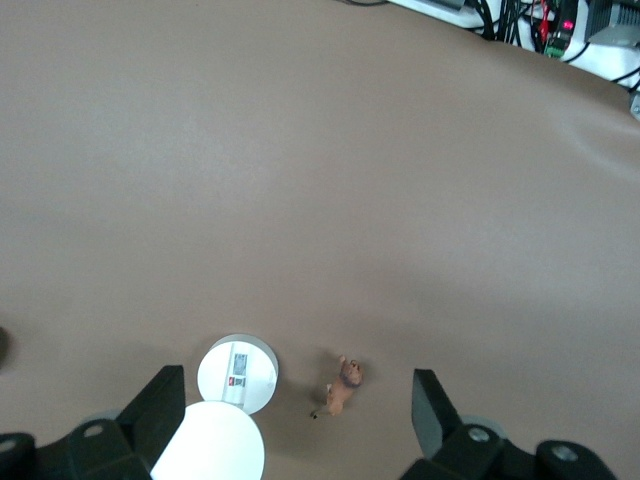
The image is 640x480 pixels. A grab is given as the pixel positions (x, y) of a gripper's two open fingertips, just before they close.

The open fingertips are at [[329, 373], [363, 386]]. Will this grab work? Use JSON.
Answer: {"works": true}

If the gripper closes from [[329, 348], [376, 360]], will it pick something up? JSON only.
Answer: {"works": false, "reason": "slips"}

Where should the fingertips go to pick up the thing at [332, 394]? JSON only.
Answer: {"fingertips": [[328, 380], [357, 393]]}

